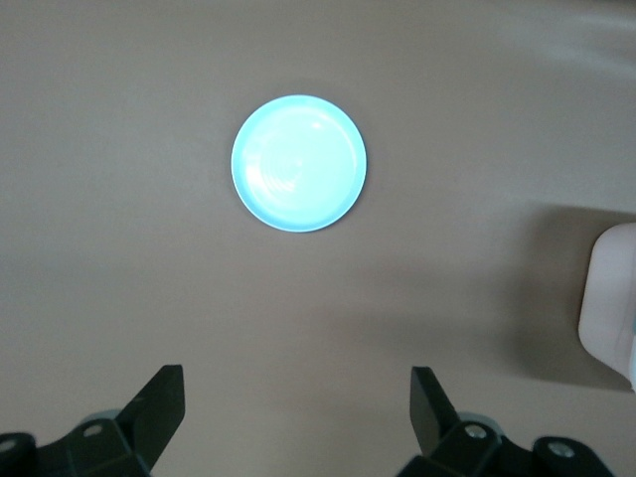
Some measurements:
**Quick one: depth of the bare light-blue plate at (299, 163)? Report lengths in inches. Number only.**
21.3

**Quick one: depth of the white lidded box at (612, 299)? Report lengths in inches. Number only.**
18.8

**Is the bare light-blue plate at (299, 163) more than 4 inches wide, edge to edge?**
Yes

